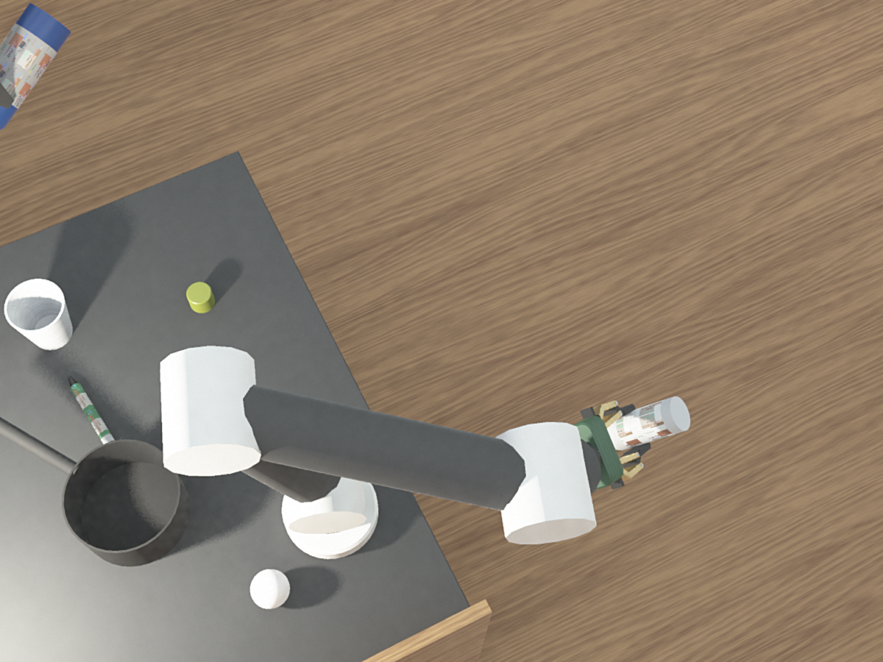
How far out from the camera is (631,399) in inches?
104.37

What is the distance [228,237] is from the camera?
2001mm

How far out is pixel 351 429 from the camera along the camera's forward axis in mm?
1355

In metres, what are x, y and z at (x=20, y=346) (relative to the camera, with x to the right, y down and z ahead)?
(-0.679, 0.024, 1.913)

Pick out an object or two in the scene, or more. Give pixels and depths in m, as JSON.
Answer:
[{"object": "pot", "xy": [117, 498], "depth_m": 1.808}, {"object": "ball", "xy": [270, 588], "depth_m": 1.703}]

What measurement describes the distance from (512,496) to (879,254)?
5.771 feet

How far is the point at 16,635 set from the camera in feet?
5.660

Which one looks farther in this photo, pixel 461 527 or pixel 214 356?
pixel 461 527

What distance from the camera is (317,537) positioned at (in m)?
1.757

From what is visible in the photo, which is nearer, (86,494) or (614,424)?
(614,424)

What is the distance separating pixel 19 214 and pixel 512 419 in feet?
4.158

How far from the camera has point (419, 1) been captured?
3.100 meters

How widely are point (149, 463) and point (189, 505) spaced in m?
0.095

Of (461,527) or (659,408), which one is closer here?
(659,408)

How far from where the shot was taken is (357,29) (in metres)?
3.061

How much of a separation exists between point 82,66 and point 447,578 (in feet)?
6.075

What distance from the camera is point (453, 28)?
306.7cm

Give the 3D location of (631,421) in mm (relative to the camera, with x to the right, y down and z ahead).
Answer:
(257, 122, 1601)
